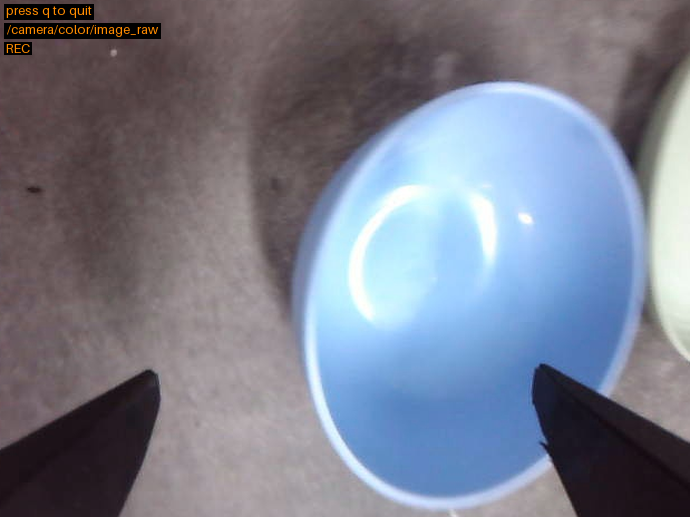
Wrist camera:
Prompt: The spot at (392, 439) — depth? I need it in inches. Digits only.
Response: 7.0

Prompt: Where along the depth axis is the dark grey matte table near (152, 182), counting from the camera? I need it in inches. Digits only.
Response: 6.5

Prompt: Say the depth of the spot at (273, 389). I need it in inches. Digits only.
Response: 7.7

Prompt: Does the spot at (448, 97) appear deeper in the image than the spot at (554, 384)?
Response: Yes.

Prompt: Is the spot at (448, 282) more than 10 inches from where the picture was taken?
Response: No.

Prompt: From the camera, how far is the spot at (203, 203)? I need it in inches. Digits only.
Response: 6.8

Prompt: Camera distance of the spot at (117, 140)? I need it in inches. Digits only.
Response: 6.3

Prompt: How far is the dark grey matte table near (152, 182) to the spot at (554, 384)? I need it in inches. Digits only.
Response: 5.2

